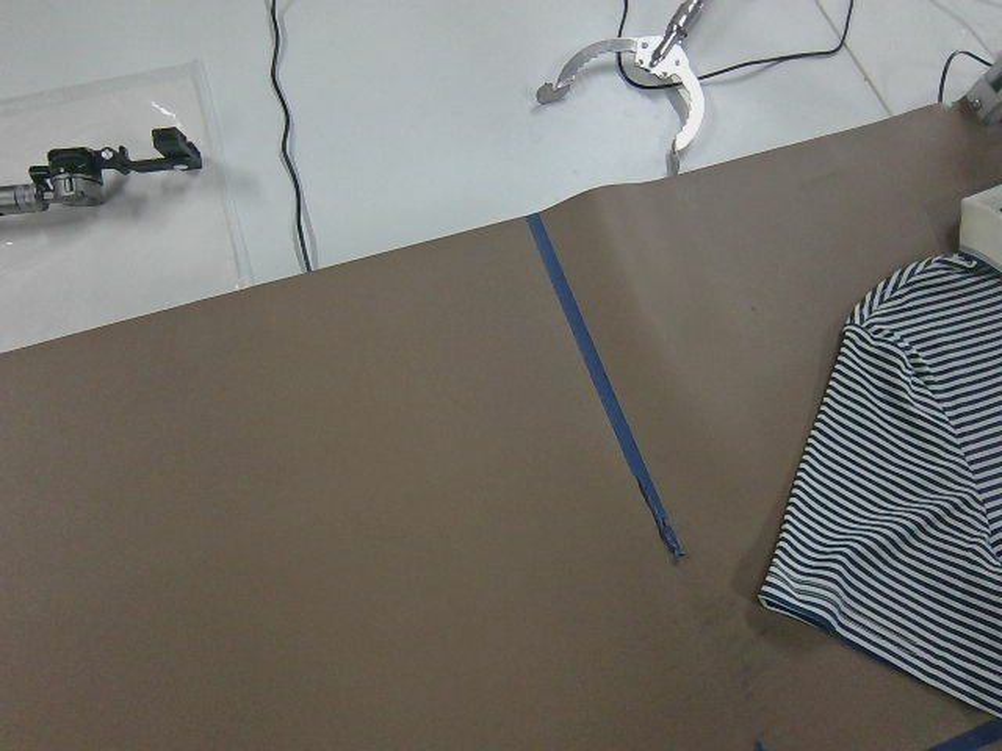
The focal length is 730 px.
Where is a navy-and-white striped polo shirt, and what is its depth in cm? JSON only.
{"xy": [888, 551], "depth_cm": 44.2}
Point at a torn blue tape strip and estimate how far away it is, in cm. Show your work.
Position in the image: (540, 235)
Edges: (530, 215), (677, 557)
Apparent size = √((677 − 530)² + (557 − 215)²) = 372 px
Real size ≈ 25.0 cm
Distance = focal length × real size / apparent size = 730 × 25.0 / 372 = 49.1 cm
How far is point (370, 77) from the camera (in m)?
0.681
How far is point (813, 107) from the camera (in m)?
0.701
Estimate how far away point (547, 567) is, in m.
0.430
